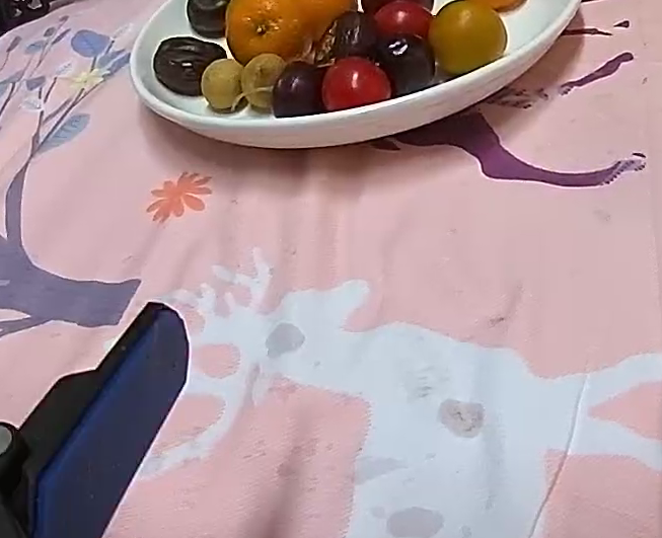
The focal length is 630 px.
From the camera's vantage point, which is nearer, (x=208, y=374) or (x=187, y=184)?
(x=208, y=374)

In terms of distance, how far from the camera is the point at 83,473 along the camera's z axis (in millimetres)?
84

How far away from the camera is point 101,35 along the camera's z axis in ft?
1.44

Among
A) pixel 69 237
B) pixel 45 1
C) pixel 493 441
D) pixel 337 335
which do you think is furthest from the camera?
pixel 45 1

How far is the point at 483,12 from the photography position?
26.2cm

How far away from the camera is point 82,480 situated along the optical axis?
0.08 meters

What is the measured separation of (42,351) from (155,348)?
16.0cm

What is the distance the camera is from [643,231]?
207 millimetres

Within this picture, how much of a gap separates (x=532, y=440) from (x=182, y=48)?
264mm

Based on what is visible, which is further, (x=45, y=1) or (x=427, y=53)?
(x=45, y=1)

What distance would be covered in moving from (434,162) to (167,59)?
0.16m

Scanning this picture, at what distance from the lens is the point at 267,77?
0.29 metres

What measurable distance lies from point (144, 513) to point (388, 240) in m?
0.14

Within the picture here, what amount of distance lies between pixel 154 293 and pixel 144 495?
87 millimetres

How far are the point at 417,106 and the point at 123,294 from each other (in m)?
0.14

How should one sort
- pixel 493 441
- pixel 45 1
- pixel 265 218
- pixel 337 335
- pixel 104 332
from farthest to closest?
pixel 45 1 → pixel 265 218 → pixel 104 332 → pixel 337 335 → pixel 493 441

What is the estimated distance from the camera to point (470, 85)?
0.24 metres

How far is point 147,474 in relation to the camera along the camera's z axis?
7.70 inches

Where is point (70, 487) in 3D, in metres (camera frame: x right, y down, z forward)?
(-0.038, 0.033, 0.080)

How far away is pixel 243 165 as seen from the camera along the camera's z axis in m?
0.29

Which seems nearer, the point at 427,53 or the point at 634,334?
the point at 634,334

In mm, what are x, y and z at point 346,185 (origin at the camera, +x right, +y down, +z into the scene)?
(6, -35, 264)

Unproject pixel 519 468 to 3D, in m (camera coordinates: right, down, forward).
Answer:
(0.051, 0.059, 0.167)
